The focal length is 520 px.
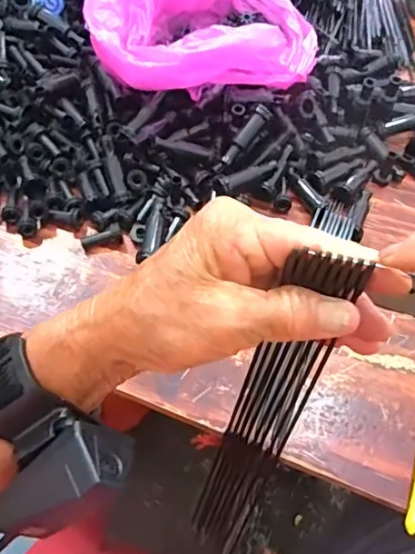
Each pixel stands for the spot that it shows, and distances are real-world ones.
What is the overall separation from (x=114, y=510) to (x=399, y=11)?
98.5cm

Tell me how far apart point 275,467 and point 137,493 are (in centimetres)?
27.5

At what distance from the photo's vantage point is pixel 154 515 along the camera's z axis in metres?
1.027

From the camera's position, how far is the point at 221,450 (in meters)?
1.052

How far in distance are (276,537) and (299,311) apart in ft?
3.040

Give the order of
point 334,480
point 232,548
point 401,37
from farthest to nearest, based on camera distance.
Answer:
1. point 232,548
2. point 401,37
3. point 334,480

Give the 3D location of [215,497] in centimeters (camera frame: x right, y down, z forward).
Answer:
(1.6, 42.2, 102.5)

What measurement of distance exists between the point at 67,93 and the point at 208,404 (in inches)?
13.63

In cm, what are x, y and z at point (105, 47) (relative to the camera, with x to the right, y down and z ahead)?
(-9.8, -22.0, 49.6)

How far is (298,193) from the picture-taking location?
1.692 ft

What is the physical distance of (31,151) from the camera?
52.0cm

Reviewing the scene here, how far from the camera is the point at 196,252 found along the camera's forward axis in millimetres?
227

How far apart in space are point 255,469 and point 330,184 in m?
0.706

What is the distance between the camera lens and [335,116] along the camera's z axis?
21.81 inches

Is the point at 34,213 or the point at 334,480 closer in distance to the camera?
the point at 334,480

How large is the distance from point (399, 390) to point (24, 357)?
302 mm

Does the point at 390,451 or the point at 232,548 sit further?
the point at 232,548

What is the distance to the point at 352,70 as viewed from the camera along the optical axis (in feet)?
1.916

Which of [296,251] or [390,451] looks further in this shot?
[390,451]

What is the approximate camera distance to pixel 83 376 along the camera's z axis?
25.1 centimetres

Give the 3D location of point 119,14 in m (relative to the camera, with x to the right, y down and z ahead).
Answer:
(-0.086, -0.258, 0.506)

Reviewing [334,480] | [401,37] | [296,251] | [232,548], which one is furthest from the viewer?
[232,548]

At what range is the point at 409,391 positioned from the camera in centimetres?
42.4
